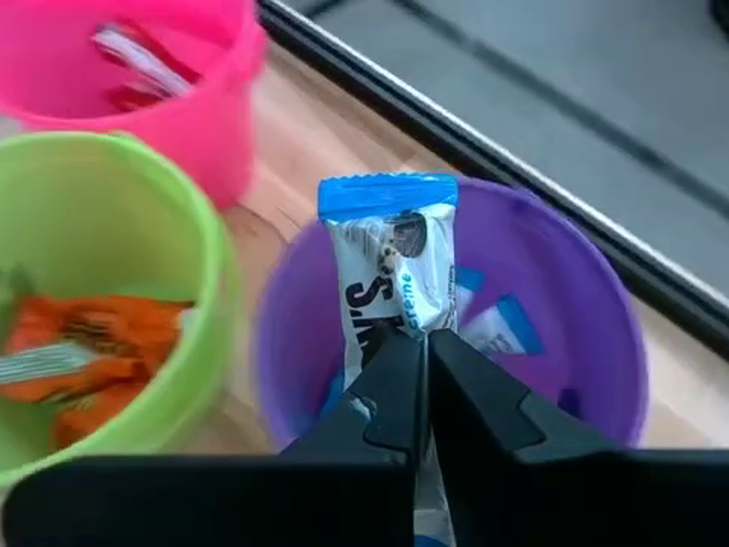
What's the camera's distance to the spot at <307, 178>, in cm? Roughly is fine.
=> 36 cm
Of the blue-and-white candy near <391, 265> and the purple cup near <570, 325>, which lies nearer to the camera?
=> The blue-and-white candy
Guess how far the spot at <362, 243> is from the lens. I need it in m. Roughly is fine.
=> 0.11 m
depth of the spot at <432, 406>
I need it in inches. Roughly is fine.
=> 4 in
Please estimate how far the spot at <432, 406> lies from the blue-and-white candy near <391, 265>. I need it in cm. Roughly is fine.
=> 3 cm
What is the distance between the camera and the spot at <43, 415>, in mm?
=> 255 mm
